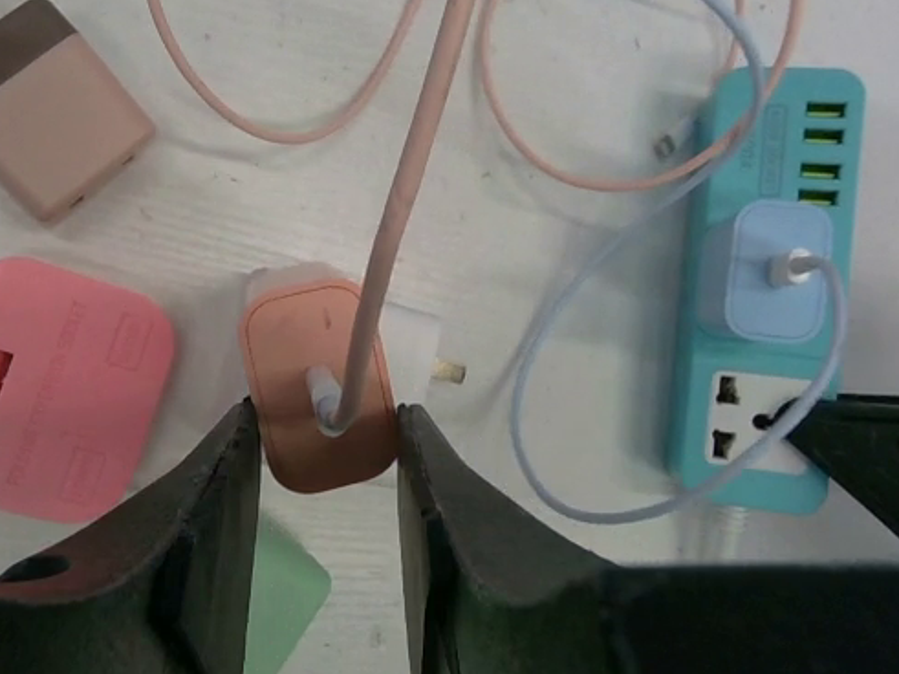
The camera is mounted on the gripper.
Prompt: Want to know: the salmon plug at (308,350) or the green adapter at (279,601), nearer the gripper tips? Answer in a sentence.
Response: Closest is the salmon plug.

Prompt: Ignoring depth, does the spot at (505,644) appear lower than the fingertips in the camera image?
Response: Yes.

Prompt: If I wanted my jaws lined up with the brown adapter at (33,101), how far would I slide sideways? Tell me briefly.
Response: From here, 7.6 centimeters to the left.

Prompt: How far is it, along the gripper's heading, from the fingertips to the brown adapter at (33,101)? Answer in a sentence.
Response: The brown adapter at (33,101) is 7.4 centimeters ahead.

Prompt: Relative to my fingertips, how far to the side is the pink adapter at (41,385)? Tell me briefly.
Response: Just about 7.8 centimeters to the left.

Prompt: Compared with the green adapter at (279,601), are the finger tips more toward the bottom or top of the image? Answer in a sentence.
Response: The finger tips are closer to the top edge than the green adapter at (279,601).

